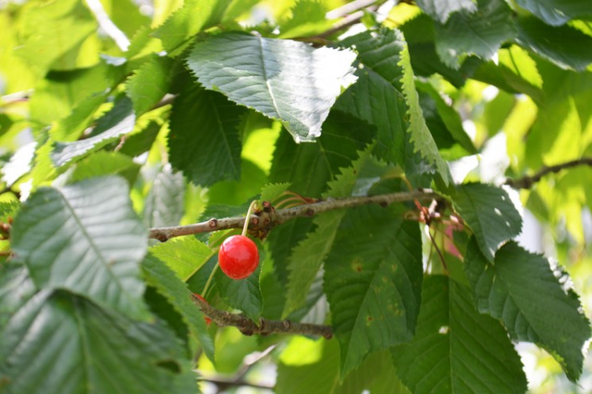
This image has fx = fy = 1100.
The segment joining the cherry tree branch at column 289, row 213 and the red cherry at column 238, row 257 has a length of 5 cm.
The width of the red cherry at column 238, row 257 is 2 cm.
The cherry tree branch at column 289, row 213 has a depth from the camera of 49 cm.
In camera coordinates, the red cherry at column 238, row 257 has a depth of 45 cm.
